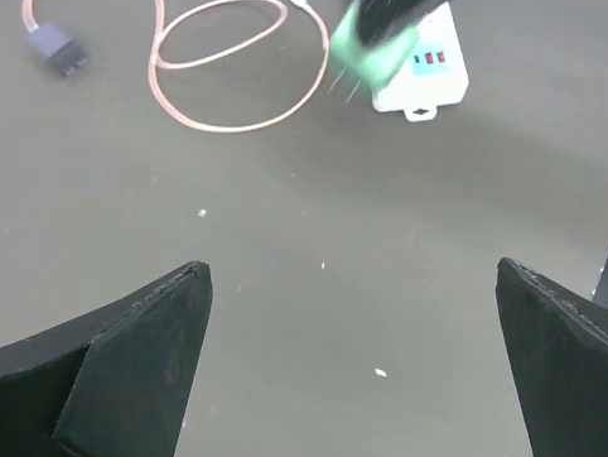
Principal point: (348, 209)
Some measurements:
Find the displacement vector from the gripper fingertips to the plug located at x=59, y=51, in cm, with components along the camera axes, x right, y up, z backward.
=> (-25.0, 15.5, -27.2)
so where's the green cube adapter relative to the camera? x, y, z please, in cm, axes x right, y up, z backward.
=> (1.6, 8.1, -27.3)
